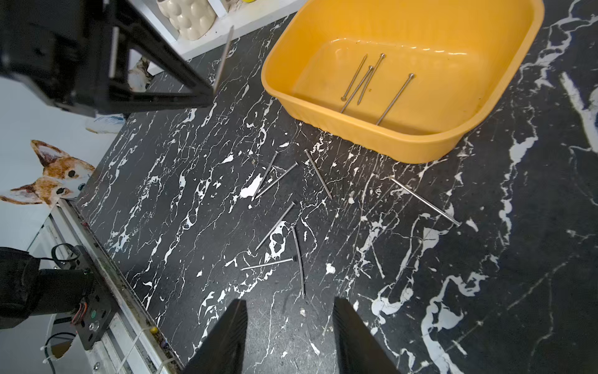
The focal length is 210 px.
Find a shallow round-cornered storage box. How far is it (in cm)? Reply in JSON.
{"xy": [462, 43], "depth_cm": 23.0}
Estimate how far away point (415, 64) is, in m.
0.258
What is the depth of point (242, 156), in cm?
33.3
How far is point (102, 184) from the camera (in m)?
0.487
